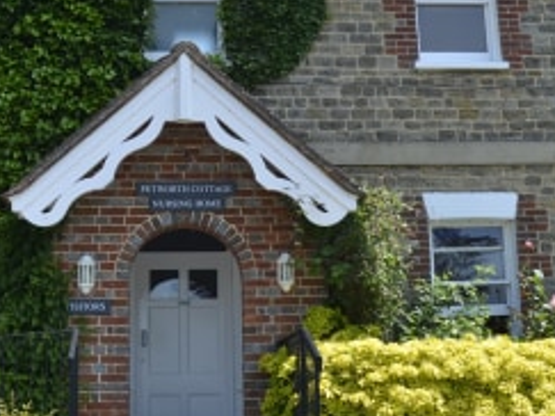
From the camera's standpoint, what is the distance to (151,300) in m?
11.4

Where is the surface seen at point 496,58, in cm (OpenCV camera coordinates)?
(262, -180, 1258)

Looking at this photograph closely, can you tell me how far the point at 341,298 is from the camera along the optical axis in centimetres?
1045

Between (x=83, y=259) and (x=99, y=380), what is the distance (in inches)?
46.1

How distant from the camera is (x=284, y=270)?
10.4m

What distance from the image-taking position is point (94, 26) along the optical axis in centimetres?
1172

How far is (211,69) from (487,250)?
4277 millimetres

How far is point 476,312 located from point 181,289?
3.16 meters

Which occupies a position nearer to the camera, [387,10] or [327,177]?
[327,177]

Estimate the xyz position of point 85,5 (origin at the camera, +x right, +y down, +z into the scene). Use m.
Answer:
(-2.21, -2.32, 11.73)

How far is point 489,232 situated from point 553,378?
10.6 feet

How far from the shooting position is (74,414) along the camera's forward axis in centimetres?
847

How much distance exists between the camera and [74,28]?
11.6 meters

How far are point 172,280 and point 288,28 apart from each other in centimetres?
323

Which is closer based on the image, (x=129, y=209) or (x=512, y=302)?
(x=129, y=209)

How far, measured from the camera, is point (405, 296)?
11.5 meters

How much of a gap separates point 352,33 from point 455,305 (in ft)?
11.1

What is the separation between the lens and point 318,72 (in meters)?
12.2

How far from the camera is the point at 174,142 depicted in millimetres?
10510

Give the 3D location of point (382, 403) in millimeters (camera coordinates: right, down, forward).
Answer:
(880, 1645, 8985)
